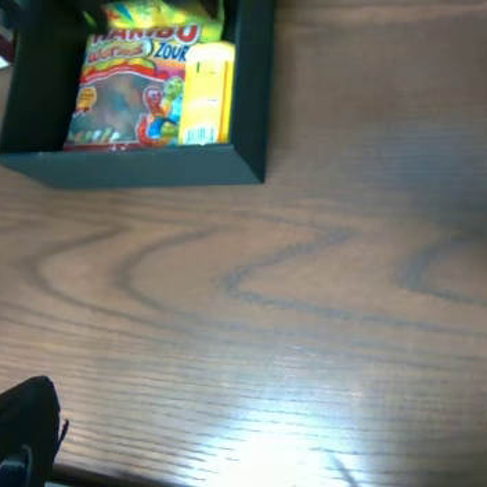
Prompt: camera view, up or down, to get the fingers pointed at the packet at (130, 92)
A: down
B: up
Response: B

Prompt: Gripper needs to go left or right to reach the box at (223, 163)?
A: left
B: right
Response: A

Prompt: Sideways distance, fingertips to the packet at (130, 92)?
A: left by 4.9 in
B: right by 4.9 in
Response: A

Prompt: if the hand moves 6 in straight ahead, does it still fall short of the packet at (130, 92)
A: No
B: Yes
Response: B

